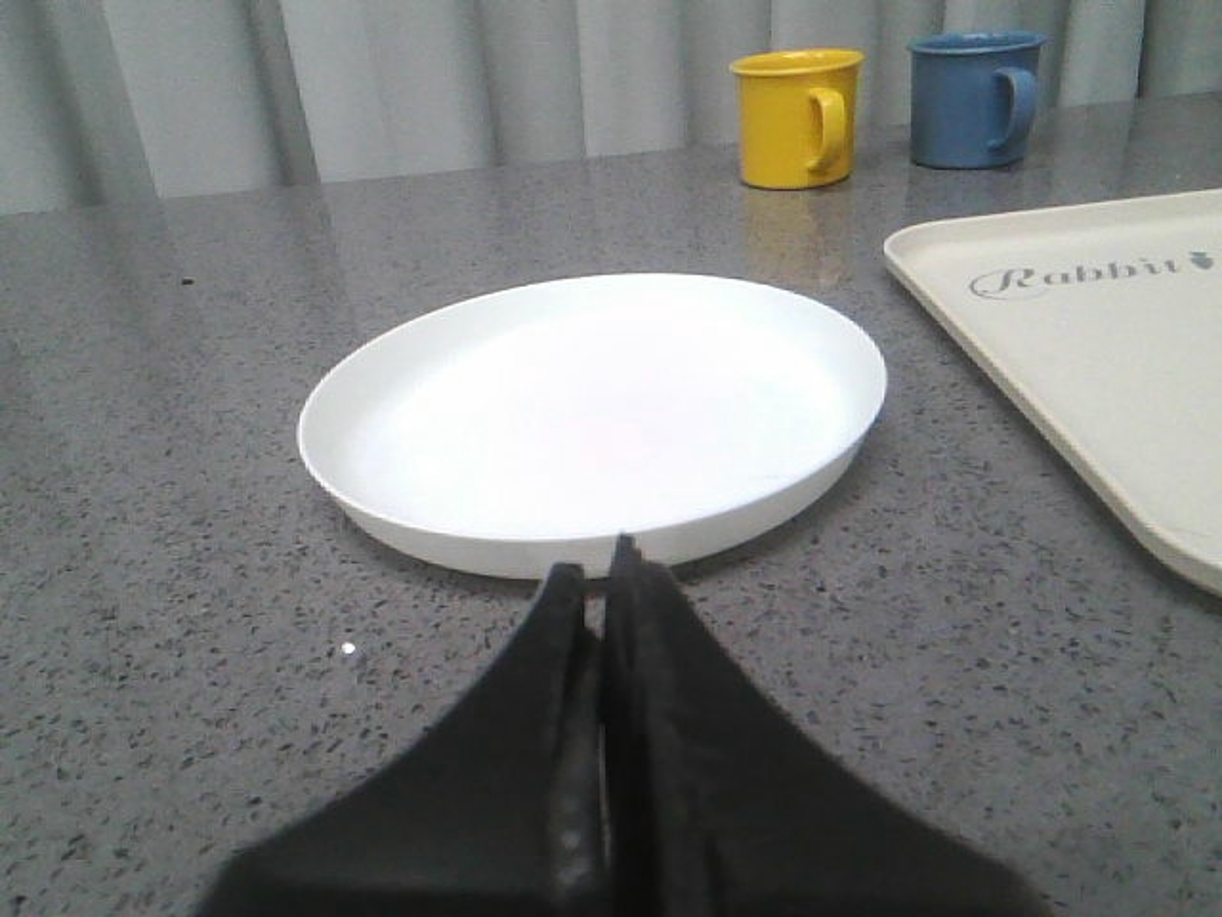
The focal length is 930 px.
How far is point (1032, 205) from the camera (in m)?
0.490
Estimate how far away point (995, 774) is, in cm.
17.6
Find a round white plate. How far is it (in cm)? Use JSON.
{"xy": [592, 413], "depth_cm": 32.2}
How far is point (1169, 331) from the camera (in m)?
0.328
